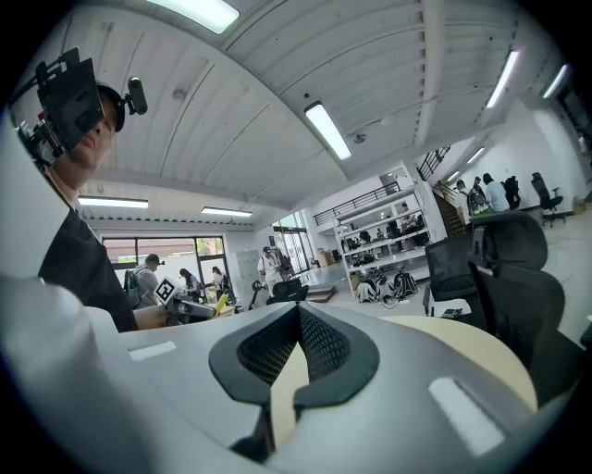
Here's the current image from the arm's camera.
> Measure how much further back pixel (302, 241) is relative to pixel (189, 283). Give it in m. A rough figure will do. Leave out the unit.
2.9
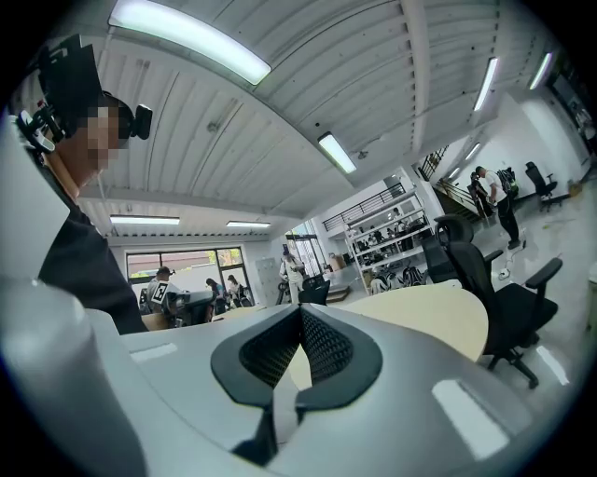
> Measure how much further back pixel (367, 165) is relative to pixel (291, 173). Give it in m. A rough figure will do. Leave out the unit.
0.4
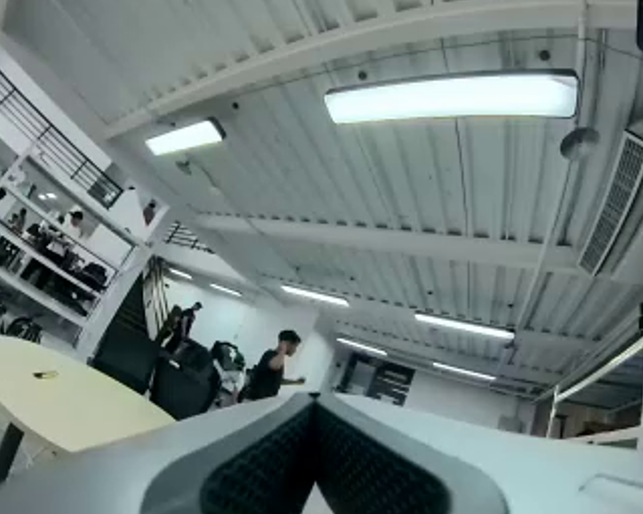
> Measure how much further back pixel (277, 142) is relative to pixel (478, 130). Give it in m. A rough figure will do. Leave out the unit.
0.9
